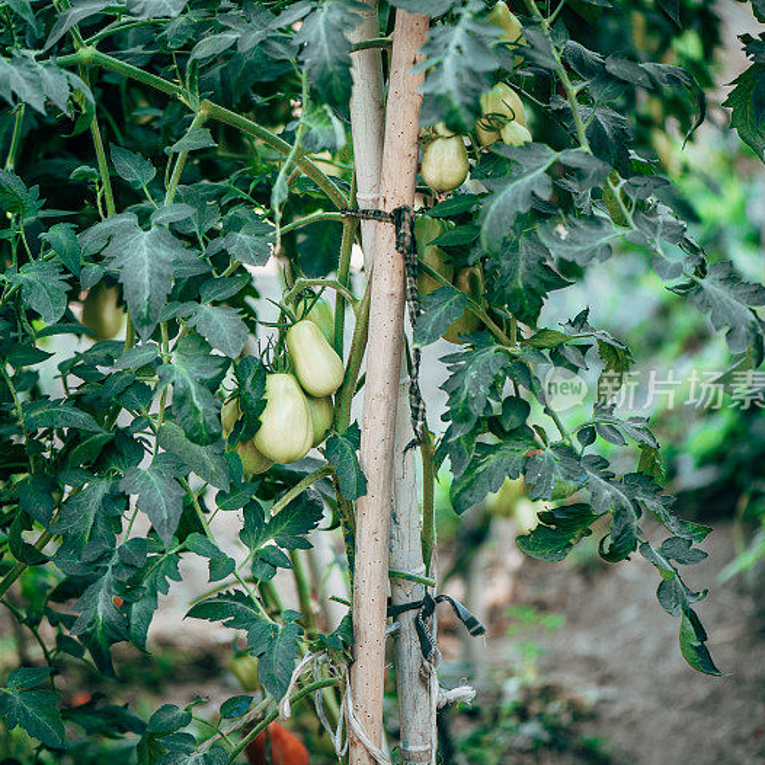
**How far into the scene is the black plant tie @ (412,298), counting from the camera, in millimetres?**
approximately 928 millimetres

